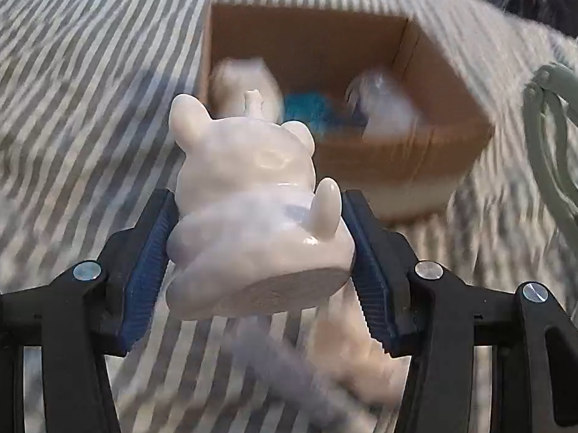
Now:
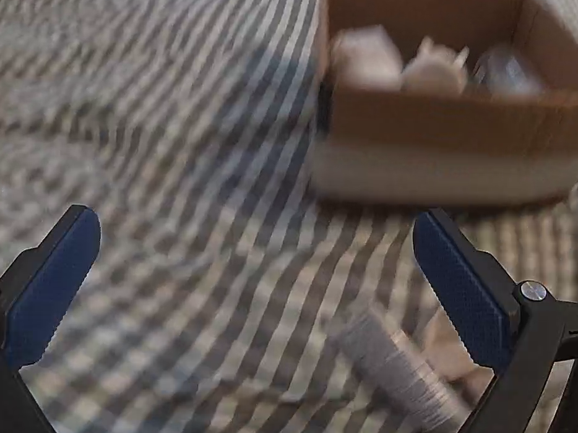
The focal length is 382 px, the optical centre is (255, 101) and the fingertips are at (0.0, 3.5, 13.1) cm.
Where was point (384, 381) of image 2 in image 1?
[275, 383]
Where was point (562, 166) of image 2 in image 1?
[432, 187]
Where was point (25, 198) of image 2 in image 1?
out of view
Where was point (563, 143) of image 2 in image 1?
[431, 170]
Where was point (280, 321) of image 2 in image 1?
[179, 336]
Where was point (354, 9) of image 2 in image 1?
[236, 38]
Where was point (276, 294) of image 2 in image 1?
[173, 312]
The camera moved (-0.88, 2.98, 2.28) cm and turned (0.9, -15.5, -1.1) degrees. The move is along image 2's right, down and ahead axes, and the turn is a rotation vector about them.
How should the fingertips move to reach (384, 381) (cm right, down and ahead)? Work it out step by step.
Match in image 1: (275, 383)
Lens distortion: large, but it has little effect on this depth
Without the rotation = (275, 383) rotated by (-0.9, 15.5, 1.1) degrees = (378, 409)
Disparity in y = 409 − 381 = 28 px
Pixels from centre = 409 − 101 = 308 px
Depth = (focal length × move down − pixels from centre × move ahead) / disparity = (382 × 2.98 − 308 × 2.28) / 28 = (1138.36 − 702.24) / 28 = 436.12 / 28 = 15.6 cm
Right of the camera ≈ 7.0 cm
Down from the camera ≈ 15.1 cm
Offset = (right, down, depth) − fingertips = (7.0, 15.1, 15.6) − (0.0, 3.5, 13.1) = (7.0, 11.6, 2.5) cm
Between the fingers? no
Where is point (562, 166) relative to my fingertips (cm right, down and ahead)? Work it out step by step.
Match in image 1: (432, 187)
Lens distortion: too large to triangulate
Depth by eye ≈ 19.7 cm
Right of the camera ≈ 21.1 cm
Down from the camera ≈ 4.5 cm
Offset = (right, down, depth) − fingertips = (21.1, 4.5, 19.7) − (0.0, 3.5, 13.1) = (21.1, 1.0, 6.6) cm
Between the fingers? no
